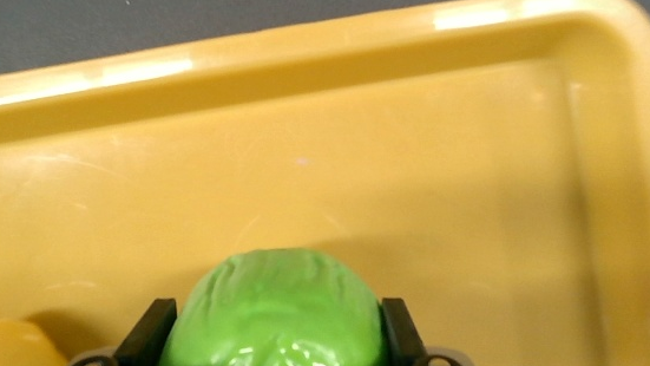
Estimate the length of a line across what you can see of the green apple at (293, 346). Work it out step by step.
True size ≈ 6.3 cm
Edges: (165, 346), (388, 346)
Apparent size = 388 - 165 = 223 px
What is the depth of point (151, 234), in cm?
21.1
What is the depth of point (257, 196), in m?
0.211
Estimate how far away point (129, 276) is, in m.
0.212
